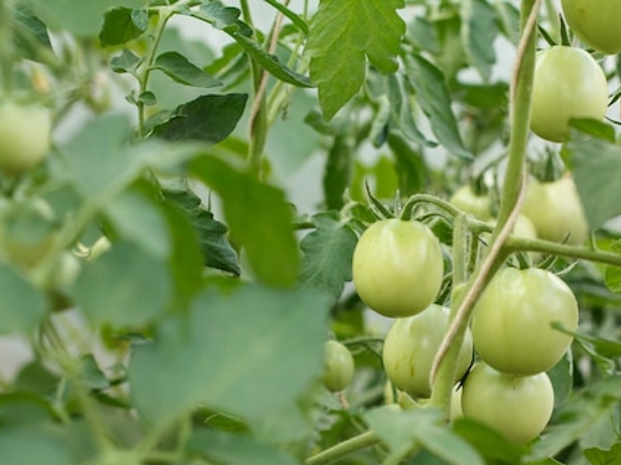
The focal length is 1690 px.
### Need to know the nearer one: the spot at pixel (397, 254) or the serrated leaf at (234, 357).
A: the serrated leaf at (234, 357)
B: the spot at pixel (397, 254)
A

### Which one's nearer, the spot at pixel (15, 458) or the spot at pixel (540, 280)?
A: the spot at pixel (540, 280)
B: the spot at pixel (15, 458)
B

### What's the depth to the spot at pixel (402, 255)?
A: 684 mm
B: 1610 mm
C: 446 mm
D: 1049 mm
D

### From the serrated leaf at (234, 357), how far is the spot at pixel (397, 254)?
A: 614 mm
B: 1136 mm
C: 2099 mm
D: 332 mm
D

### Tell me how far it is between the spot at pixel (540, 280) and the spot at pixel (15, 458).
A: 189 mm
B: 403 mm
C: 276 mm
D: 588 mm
B

